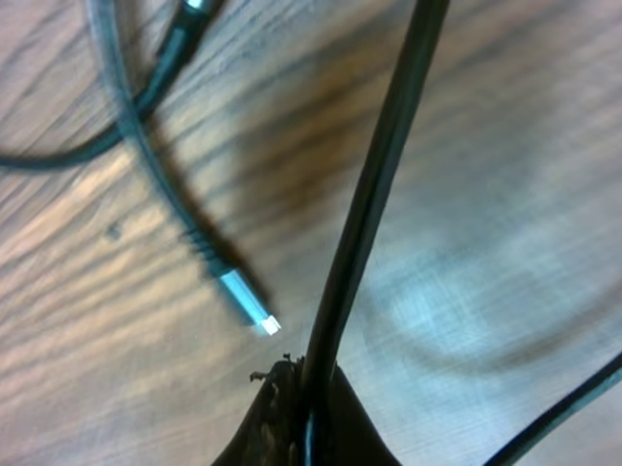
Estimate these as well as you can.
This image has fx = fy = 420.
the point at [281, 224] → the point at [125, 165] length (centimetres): 5
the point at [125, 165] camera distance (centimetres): 12
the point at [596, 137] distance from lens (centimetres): 10
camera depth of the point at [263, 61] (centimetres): 10
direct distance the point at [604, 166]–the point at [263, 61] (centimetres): 9
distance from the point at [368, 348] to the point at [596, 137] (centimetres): 9
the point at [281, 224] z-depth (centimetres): 12
